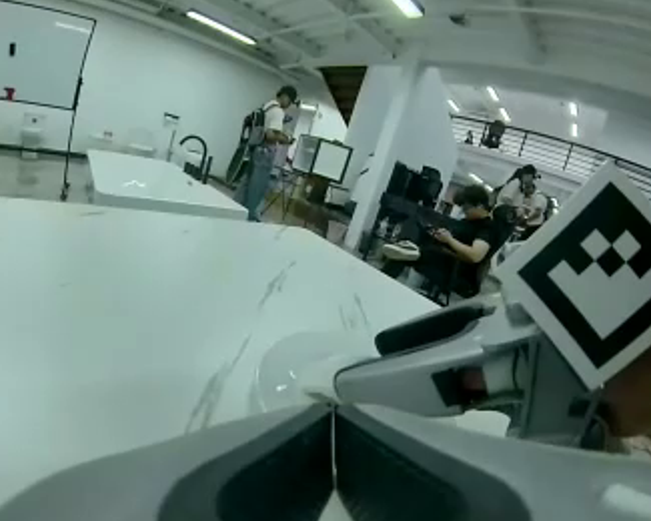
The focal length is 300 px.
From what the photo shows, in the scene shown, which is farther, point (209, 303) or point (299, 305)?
point (299, 305)

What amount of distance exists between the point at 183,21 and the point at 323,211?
4007 millimetres

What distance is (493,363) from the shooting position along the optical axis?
0.140 meters

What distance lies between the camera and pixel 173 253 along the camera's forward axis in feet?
1.233

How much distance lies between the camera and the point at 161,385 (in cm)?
18.2

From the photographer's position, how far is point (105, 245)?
32.3cm

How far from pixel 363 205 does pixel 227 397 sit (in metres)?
3.956

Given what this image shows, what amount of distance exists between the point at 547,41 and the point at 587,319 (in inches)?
147.14

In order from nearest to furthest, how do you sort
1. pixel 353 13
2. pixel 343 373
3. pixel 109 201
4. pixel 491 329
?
1. pixel 491 329
2. pixel 343 373
3. pixel 109 201
4. pixel 353 13

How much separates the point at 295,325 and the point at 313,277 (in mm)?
153

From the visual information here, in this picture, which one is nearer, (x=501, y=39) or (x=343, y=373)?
(x=343, y=373)

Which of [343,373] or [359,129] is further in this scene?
[359,129]

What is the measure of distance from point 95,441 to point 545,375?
0.234 metres

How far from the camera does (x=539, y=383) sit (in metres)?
0.124

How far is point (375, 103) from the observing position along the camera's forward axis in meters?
4.087

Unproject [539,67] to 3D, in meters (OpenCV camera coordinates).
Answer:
(2.207, -1.999, 2.379)

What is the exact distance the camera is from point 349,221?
421.4cm

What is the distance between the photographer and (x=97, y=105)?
12.807 feet

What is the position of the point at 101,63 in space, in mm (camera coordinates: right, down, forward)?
(-3604, -3129, 3653)

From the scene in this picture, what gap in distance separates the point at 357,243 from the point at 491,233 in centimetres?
209.4

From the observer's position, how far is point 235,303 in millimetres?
319

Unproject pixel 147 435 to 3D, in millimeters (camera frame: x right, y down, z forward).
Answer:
(-101, 100, 144)

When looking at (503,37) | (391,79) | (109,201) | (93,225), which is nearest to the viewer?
(93,225)
